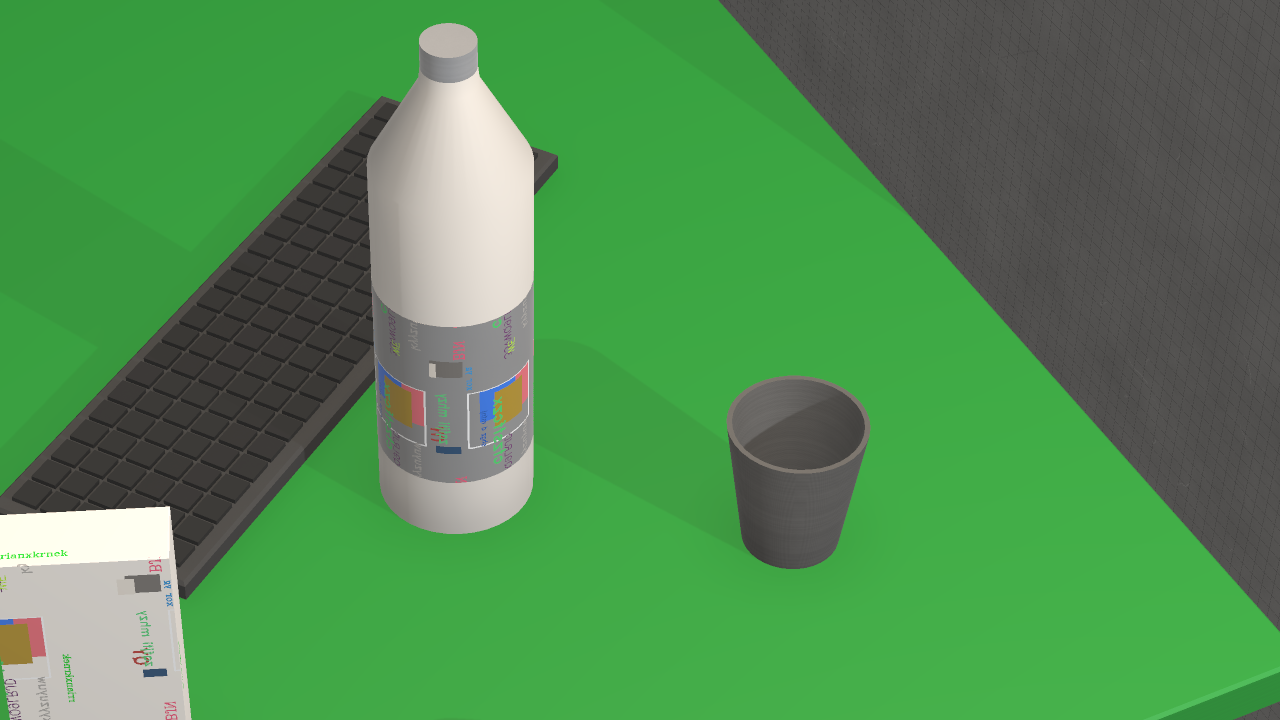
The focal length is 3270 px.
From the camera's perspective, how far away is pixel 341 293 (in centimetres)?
197.1

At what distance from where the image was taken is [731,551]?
6.035 ft

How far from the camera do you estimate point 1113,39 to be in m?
1.988

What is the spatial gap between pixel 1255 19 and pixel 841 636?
0.419 meters

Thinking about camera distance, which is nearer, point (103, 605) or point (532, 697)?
point (103, 605)

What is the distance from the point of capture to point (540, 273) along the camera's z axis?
2015mm

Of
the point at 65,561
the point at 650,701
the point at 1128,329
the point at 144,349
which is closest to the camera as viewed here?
the point at 65,561

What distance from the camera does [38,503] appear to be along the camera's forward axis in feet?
6.008

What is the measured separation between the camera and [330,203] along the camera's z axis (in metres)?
2.034

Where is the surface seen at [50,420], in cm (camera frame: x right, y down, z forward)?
(-34.3, 3.5, 190.7)

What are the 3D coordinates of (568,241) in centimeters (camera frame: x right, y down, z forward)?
(-4.5, -7.4, 203.9)

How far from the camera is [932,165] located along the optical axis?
7.397 ft

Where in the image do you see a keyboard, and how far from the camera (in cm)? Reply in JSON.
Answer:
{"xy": [236, 373], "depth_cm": 191.8}

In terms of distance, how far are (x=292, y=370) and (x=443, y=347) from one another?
195 mm

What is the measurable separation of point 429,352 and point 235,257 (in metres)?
0.284

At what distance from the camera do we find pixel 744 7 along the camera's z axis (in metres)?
2.458

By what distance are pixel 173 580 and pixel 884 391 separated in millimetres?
503

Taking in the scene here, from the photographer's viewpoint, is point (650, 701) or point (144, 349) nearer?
point (650, 701)
